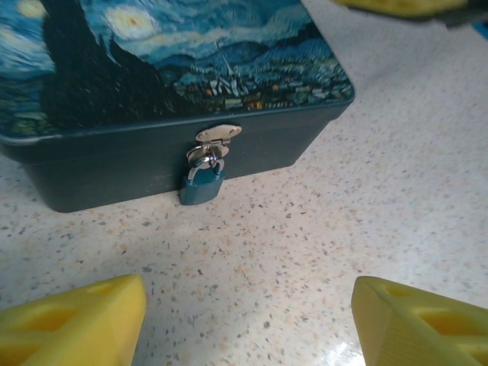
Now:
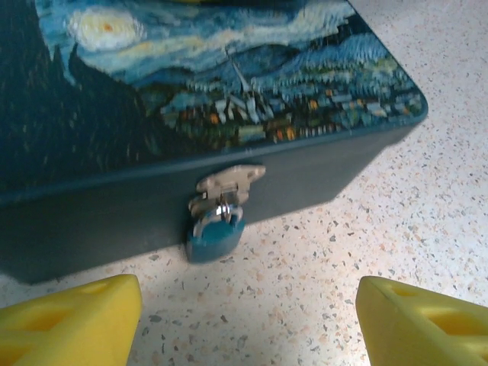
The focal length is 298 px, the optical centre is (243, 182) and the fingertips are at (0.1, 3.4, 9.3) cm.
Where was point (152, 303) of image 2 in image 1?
[145, 258]
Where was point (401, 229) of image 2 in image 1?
[343, 211]
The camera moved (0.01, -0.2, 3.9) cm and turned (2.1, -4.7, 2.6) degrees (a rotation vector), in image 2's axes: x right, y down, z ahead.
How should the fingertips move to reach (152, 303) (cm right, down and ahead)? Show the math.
Match in image 1: (145, 258)
Lens distortion: small
Corrected for the turn = (145, 258) rotated by (-2.1, 4.7, -2.6) degrees = (174, 272)
Parallax in y = 272 - 303 = -31 px
Pixels from centre = 272 - 182 = 90 px
Depth = (focal length * move down - pixels from centre * move ahead) / parallax = (298 * (-0.2) - 90 * 3.9) / (-31) = (-59.6 - 351) / (-31) = -410.6 / (-31) = 13.2 cm
Right of the camera = (x - centre x) * depth / focal length = (152 - 243) * 13.2 / 298 = -4.0 cm
Down from the camera = (y - centre y) * depth / focal length = (303 - 182) * 13.2 / 298 = 5.4 cm
Offset = (right, down, depth) - fingertips = (-4.0, 5.4, 13.2) - (0.1, 3.4, 9.3) = (-4.1, 2.0, 3.9) cm
Between the fingers? no
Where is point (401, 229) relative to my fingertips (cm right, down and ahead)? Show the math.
Match in image 1: (343, 211)
Lens distortion: small
Corrected for the turn = (343, 211) rotated by (-2.1, 4.7, -2.6) degrees = (373, 218)
Parallax in x = 373 - 401 = -28 px
Pixels from centre = 373 - 243 = 130 px
Depth = (focal length * move right - pixels from centre * move ahead) / parallax = (298 * 0.01 - 130 * 3.9) / (-28) = (2.98 - 507) / (-28) = -504.02 / (-28) = 18.0 cm
Right of the camera = (x - centre x) * depth / focal length = (401 - 243) * 18.0 / 298 = 9.5 cm
Down from the camera = (y - centre y) * depth / focal length = (229 - 182) * 18.0 / 298 = 2.8 cm
Offset = (right, down, depth) - fingertips = (9.5, 2.8, 18.0) - (0.1, 3.4, 9.3) = (9.4, -0.6, 8.7) cm
Between the fingers? no
